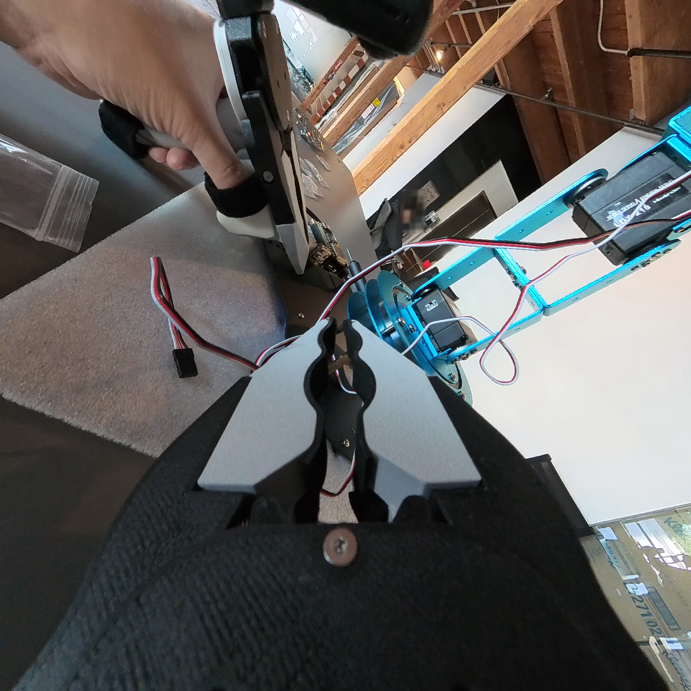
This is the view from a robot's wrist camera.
<question>Estimate the true distance between the turntable @ (389, 325) and the surface at (655, 414).</question>
<answer>~233.1 cm</answer>
<question>How much further from the lens than the surface at (207, 233) is the surface at (417, 177)?</question>
<answer>By about 475.3 cm.</answer>
<question>what is distance of the turntable @ (389, 325) to the camera</question>
<answer>Maybe 17.4 cm.</answer>
<question>Tell me which of the surface at (655, 414) and the surface at (91, 111) sits nearer to the lens.</question>
<answer>That's the surface at (91, 111).</answer>
<question>Is the separation between the surface at (345, 448) and the camera under 42 cm? Reply YES or NO.</question>
<answer>YES</answer>
<question>Is the surface at (125, 84) less than 31 cm away from where the picture was taken? Reply YES or NO.</question>
<answer>YES</answer>
